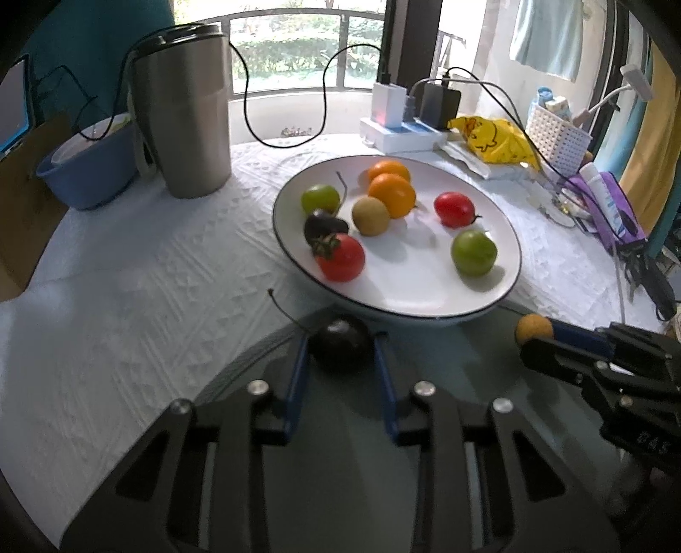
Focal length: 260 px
[INFO] pixel (454,242) distance from viewpoint: 16.0 centimetres
[INFO] distance camera to pixel (276,97): 139.8 centimetres
[INFO] depth to pixel (261,228): 19.4 centimetres
[INFO] direct distance pixel (261,228)–pixel (511,212): 25.7 centimetres
[INFO] pixel (282,388) depth value: 7.9 centimetres
[INFO] range pixel (276,97) to pixel (165,197): 162.4 centimetres
